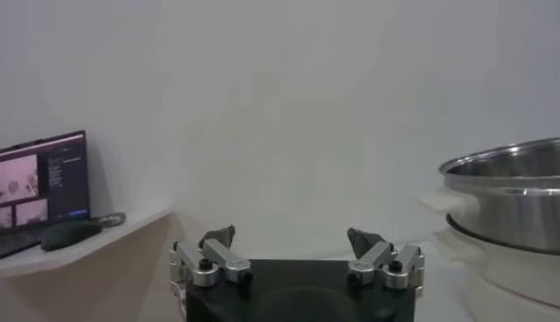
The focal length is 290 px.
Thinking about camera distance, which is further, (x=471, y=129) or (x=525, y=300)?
(x=471, y=129)

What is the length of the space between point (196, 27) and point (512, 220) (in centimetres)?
74.0

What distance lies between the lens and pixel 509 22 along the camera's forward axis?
63.5 cm

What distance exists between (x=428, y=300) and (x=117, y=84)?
0.857m

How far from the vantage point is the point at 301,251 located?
74.9cm

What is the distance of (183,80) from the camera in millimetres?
739

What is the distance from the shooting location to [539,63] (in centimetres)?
63.2

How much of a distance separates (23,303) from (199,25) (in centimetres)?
91.9

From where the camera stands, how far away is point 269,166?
736 mm

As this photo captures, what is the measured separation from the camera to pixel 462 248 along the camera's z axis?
33.9cm

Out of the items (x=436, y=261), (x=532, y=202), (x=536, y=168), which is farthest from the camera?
(x=436, y=261)

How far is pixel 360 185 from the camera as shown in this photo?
71.6 cm

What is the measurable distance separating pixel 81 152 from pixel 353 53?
738 mm

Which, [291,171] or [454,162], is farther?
[291,171]

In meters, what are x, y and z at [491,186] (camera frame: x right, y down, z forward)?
(0.222, 0.026, 0.301)

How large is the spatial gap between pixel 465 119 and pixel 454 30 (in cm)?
20.6

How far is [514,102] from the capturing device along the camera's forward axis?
646 mm

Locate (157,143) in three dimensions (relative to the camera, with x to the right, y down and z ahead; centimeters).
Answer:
(-32.7, -5.1, 76.1)

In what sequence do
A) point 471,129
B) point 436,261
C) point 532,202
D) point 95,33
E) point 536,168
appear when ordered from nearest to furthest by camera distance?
point 532,202 → point 536,168 → point 436,261 → point 471,129 → point 95,33

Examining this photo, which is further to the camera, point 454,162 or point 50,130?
point 50,130

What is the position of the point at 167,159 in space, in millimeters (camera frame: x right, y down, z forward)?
(-302, -7, 762)

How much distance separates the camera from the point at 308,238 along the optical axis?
74.3 cm

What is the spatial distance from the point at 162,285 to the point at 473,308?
722mm
